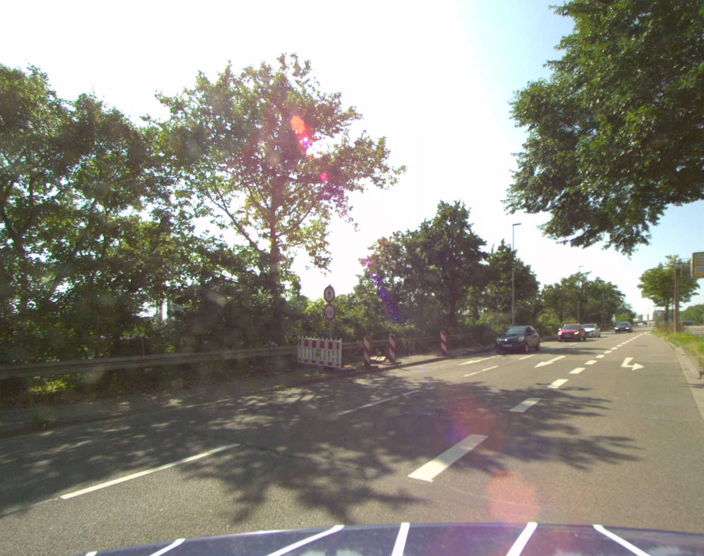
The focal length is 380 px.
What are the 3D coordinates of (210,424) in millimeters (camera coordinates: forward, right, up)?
(7233, -2636, -2783)

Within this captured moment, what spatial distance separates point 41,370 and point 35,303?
58.7 inches

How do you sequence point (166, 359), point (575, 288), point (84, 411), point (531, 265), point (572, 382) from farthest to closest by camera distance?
1. point (575, 288)
2. point (531, 265)
3. point (166, 359)
4. point (572, 382)
5. point (84, 411)

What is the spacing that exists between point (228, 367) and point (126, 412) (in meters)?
3.98

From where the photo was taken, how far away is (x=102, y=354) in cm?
1109

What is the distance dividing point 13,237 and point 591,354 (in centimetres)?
2203

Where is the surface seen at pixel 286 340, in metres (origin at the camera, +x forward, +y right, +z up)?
(17.12, -2.81, -2.83)

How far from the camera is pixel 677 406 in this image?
629 cm

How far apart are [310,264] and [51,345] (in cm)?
1020

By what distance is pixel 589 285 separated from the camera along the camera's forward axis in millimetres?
59867

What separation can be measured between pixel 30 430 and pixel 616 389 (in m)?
12.0

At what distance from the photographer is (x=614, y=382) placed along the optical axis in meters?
9.22

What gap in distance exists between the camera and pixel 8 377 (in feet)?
28.5

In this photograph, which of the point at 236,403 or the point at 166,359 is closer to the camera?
the point at 236,403

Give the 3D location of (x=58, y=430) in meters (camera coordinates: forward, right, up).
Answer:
(6.93, -4.96, -2.65)

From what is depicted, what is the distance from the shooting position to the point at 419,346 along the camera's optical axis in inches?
786

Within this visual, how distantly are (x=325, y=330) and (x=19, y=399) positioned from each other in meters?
10.8

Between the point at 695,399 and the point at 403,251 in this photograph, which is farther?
the point at 403,251

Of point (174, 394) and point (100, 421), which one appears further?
point (174, 394)

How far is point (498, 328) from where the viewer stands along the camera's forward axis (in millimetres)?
30653

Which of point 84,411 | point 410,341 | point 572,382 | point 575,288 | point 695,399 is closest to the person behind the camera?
point 695,399

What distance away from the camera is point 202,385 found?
10.9 m

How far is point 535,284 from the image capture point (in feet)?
119
